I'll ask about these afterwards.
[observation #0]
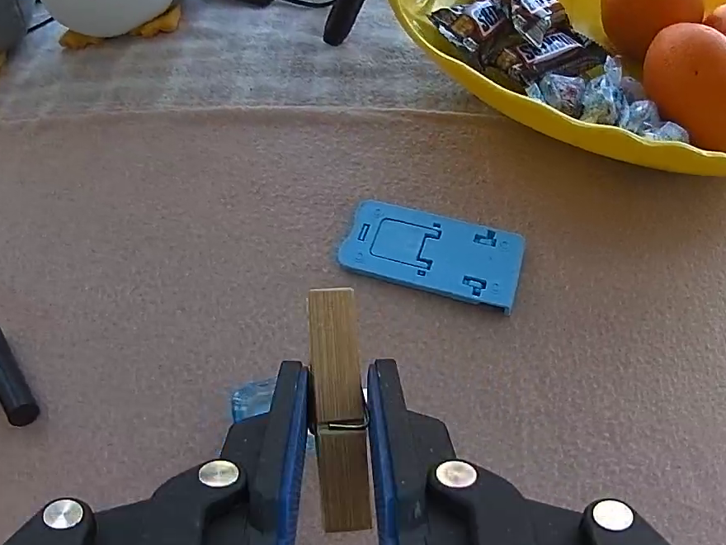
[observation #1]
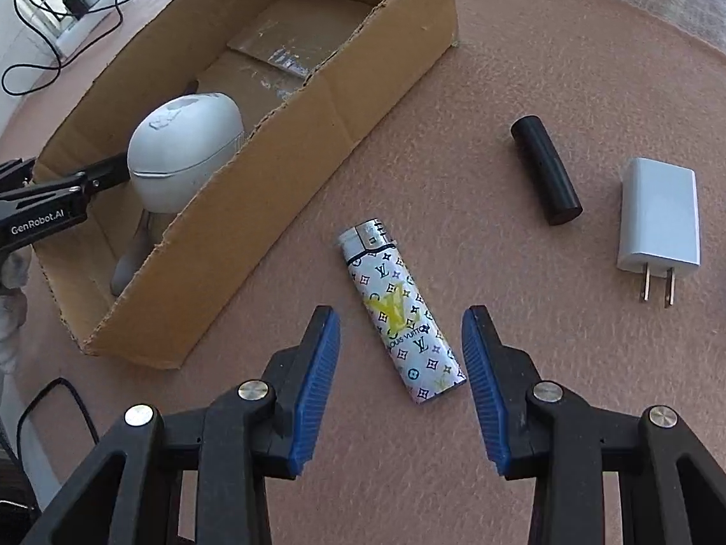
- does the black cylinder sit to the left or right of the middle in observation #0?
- left
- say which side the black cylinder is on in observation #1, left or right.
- right
